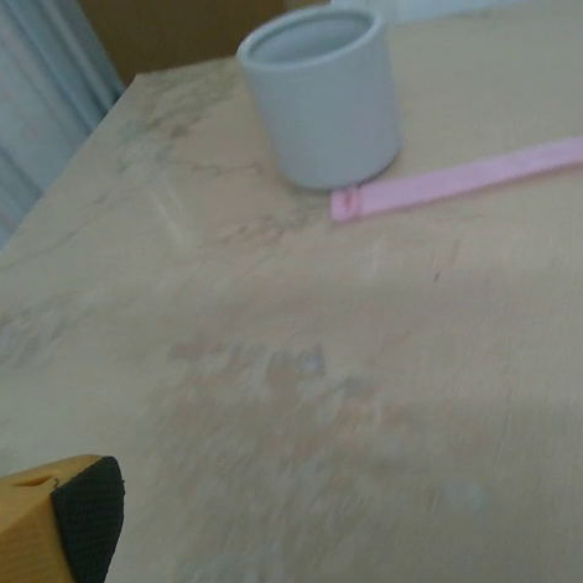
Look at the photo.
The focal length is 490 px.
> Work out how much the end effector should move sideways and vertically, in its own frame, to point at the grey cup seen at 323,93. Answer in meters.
Left: 0.017 meters, up: 0.058 meters.
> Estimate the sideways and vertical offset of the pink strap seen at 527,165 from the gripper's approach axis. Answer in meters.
Right: 0.086 meters, up: 0.023 meters.
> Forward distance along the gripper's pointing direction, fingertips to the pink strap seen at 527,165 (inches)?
7.3 inches.
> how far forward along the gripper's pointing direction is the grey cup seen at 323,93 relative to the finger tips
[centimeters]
17.2 centimeters.
